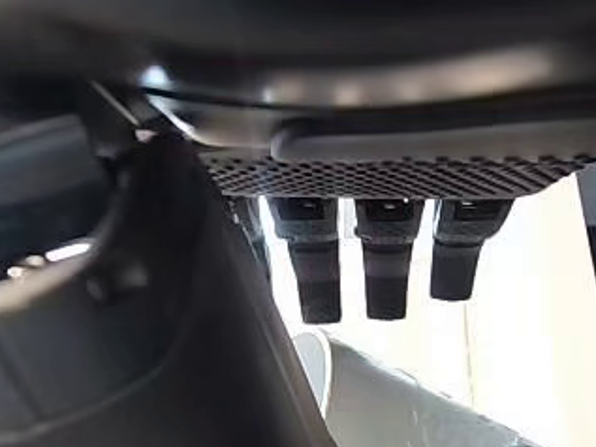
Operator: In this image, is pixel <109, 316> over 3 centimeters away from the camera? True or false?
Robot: True
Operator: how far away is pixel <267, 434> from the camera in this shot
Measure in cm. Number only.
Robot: 7.1
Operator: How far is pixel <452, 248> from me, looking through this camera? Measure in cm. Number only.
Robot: 15.6
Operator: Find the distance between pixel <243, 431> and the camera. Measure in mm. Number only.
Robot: 68
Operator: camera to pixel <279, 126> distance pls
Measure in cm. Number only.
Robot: 6.3
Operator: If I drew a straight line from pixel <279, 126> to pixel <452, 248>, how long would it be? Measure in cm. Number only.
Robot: 10.6
